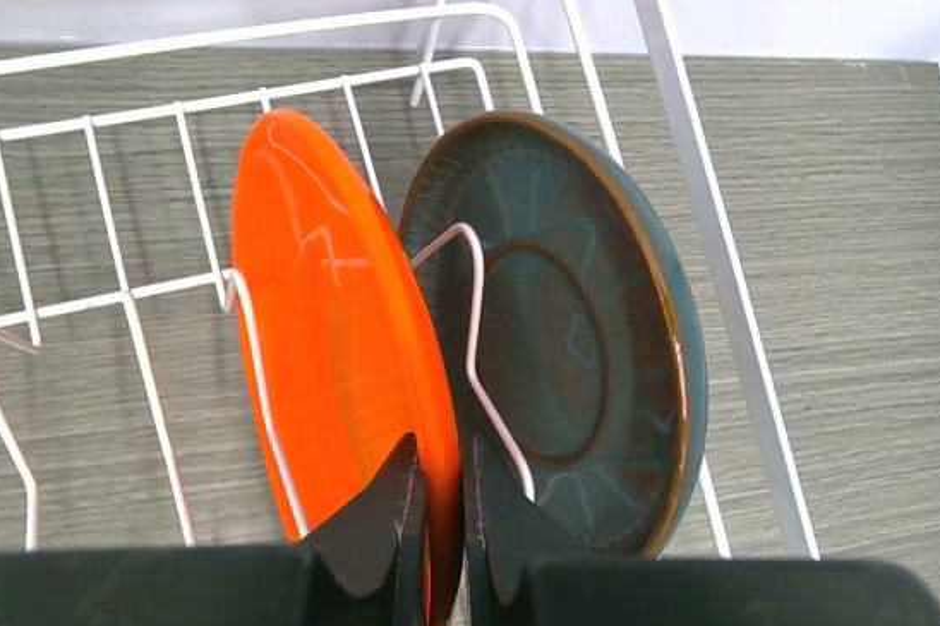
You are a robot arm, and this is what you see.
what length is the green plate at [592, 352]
12.1cm

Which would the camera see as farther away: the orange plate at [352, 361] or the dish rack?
the dish rack

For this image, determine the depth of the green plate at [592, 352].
17.5cm

